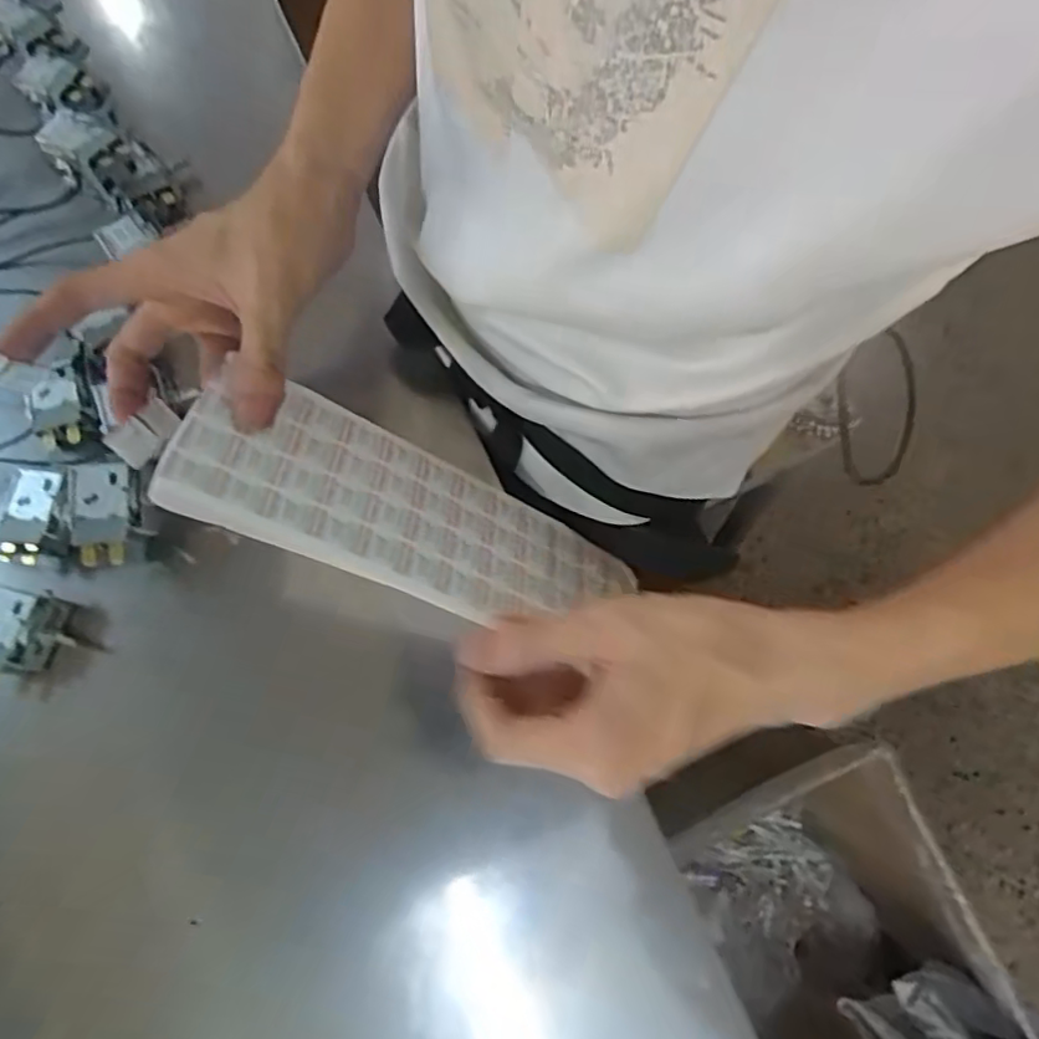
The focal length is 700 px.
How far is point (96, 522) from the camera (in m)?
0.368
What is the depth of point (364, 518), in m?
0.374
